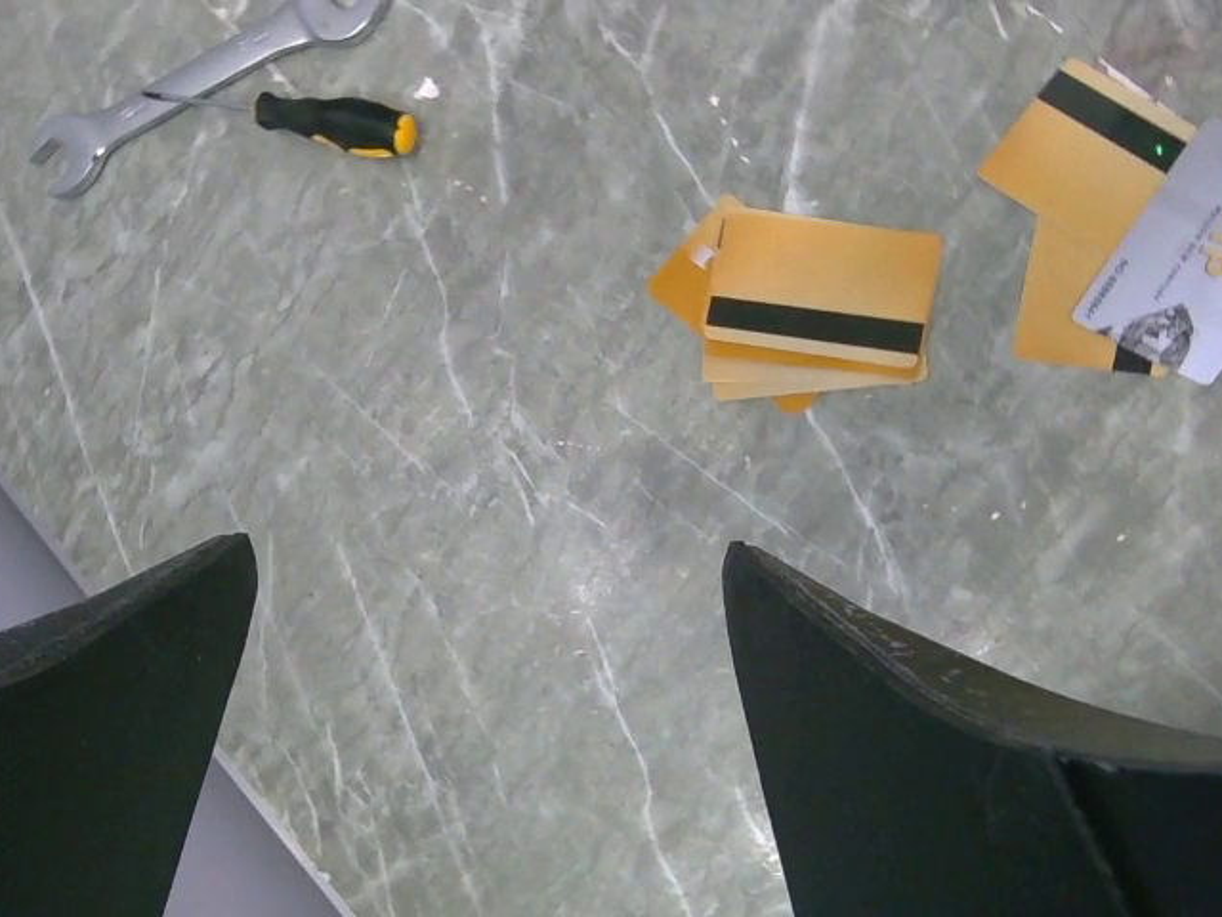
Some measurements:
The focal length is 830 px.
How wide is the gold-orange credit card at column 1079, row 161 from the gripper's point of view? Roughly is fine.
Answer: 2 inches
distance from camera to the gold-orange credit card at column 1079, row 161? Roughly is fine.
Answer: 12 inches
